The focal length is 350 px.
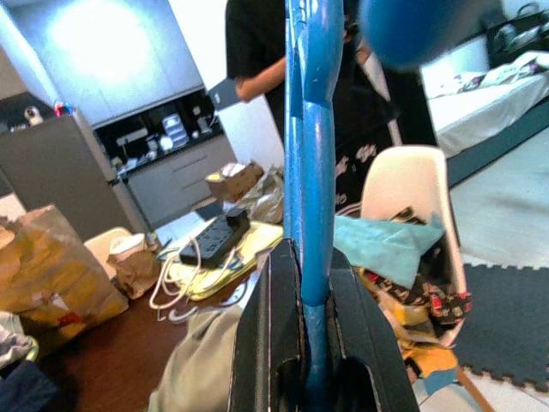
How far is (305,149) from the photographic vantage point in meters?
0.078

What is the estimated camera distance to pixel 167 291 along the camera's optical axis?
907 mm

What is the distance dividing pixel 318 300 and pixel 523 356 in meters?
1.309

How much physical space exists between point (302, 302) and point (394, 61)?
0.097 m

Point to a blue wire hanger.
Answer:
[307, 129]

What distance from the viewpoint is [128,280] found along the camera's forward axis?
92.9 centimetres

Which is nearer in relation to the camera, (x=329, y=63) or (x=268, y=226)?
(x=329, y=63)

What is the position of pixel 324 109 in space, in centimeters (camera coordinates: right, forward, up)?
(1.2, 8.0, 2.1)

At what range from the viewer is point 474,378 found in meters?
1.041

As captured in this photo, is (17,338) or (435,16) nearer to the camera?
(435,16)

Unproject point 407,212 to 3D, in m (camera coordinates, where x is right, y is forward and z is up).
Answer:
(0.348, 0.893, -0.027)

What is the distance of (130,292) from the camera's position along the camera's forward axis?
0.944m

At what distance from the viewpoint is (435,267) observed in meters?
0.789

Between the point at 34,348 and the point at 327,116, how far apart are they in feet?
2.895

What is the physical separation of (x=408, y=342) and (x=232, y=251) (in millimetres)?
491

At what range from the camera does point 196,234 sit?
1070 millimetres

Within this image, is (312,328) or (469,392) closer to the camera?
(312,328)

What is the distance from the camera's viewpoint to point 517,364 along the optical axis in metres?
1.033
